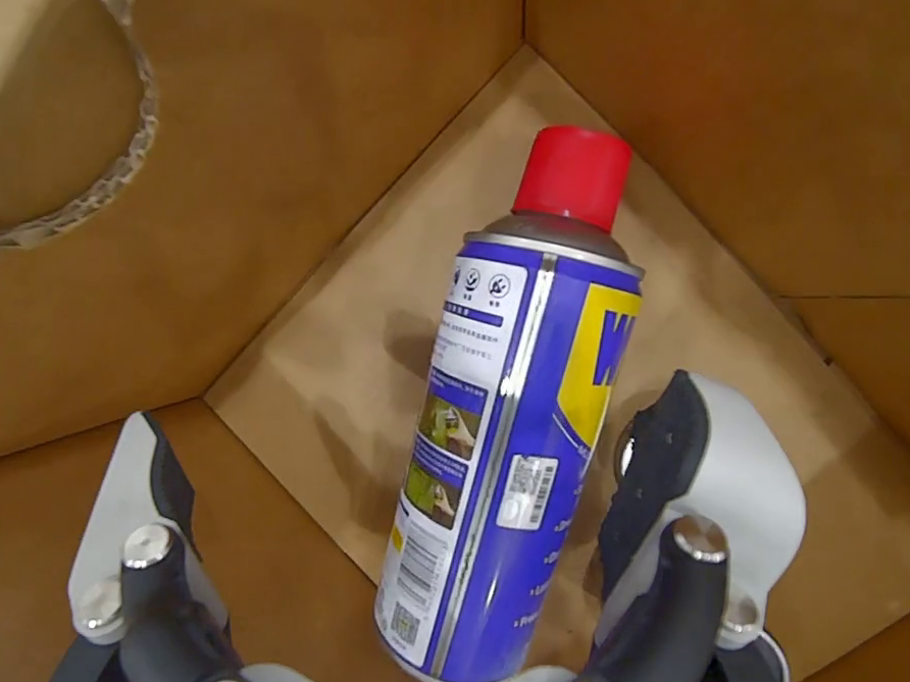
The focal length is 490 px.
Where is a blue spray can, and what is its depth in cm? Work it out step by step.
Location: (505, 435)
Opposite edges: (428, 387), (600, 432)
Apparent span = sqrt((600 - 428)**2 + (432 - 387)**2) = 178 px
Physical span ~ 5.8 cm
Distance from the camera = focal length * physical span / apparent span = 490 * 5.8 / 178 = 16.0 cm
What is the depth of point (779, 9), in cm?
8.5
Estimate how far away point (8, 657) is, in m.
0.114
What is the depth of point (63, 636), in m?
0.127
